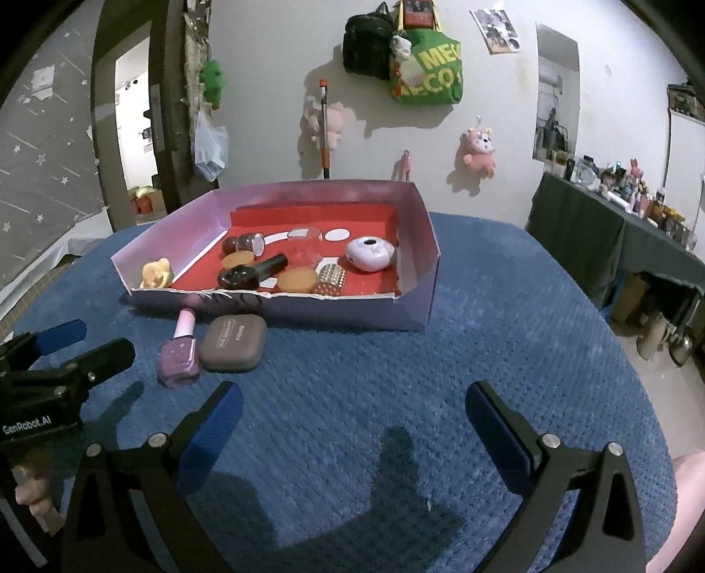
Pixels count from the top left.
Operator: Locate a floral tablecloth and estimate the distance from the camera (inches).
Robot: I'd need a view that shows the floral tablecloth, and this one doesn't.
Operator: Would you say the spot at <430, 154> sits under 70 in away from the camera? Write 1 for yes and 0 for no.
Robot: 1
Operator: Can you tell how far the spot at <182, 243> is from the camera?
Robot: 12.4 in
